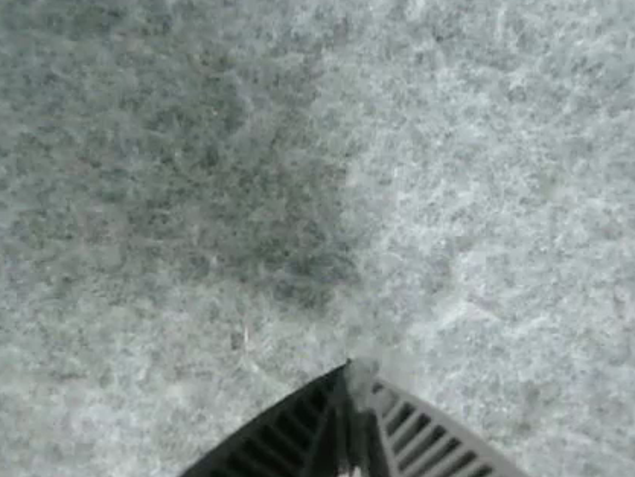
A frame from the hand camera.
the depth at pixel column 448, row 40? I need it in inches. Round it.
5 inches
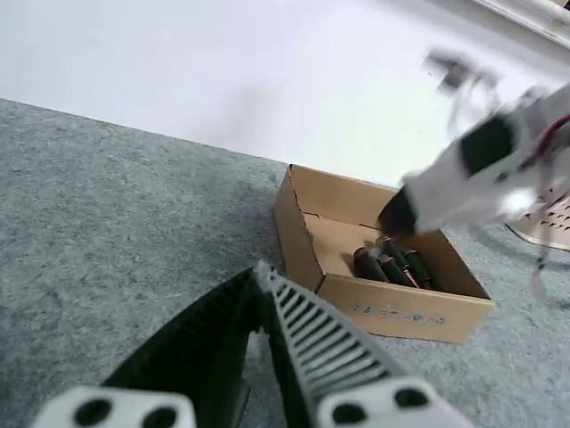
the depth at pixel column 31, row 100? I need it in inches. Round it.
16 inches
